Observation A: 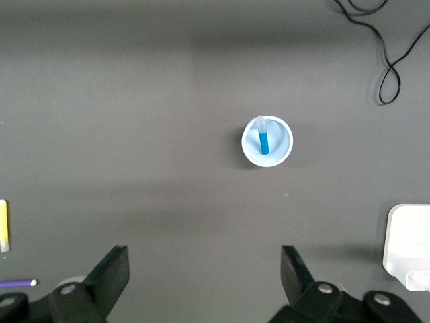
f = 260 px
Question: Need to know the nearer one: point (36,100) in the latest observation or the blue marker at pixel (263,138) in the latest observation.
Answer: the blue marker at pixel (263,138) in the latest observation

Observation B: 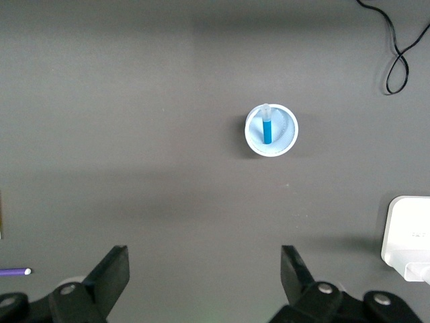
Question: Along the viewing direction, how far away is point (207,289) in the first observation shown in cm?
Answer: 63.6 cm

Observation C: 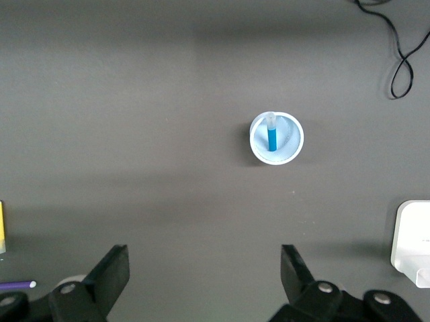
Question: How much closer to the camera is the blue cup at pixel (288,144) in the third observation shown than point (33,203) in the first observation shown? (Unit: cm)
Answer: 11.3 cm

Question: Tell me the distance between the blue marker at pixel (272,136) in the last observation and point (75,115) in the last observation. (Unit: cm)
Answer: 41.2 cm

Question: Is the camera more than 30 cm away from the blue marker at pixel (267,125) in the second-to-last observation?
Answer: yes

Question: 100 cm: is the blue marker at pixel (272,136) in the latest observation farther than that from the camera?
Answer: no

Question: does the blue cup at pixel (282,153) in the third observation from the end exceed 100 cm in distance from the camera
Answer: no

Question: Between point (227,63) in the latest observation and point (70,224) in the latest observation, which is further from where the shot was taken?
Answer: point (70,224) in the latest observation

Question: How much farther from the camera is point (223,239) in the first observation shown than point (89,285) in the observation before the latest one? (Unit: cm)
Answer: 49.5 cm

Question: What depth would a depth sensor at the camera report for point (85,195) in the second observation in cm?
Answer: 59.6 cm

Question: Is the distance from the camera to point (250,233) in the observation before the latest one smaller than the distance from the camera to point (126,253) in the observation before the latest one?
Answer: no

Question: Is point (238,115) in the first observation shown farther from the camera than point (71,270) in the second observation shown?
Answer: no

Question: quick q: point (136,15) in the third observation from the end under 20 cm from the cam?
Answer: no

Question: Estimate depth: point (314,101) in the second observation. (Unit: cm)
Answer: 52.8 cm

